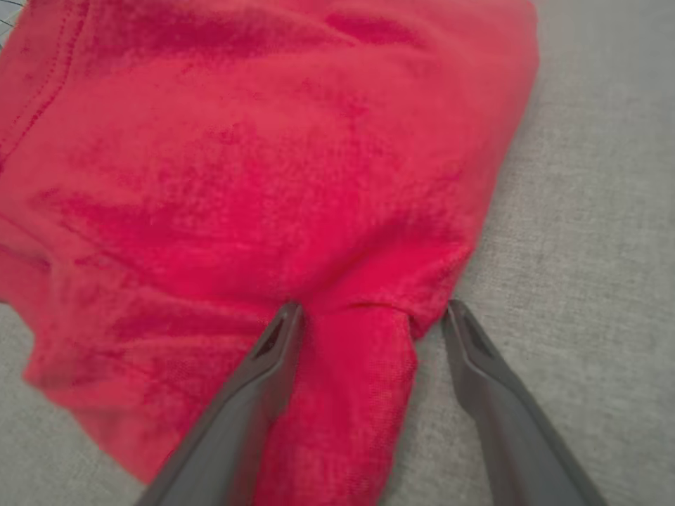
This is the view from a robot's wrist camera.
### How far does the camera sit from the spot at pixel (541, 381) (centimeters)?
~7.7 cm

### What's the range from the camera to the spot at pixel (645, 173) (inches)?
~3.8 in

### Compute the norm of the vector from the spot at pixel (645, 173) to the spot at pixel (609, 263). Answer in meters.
~0.035 m

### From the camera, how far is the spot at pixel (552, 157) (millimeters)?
~113 mm

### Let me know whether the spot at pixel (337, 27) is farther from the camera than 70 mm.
yes

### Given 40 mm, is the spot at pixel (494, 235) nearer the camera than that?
no

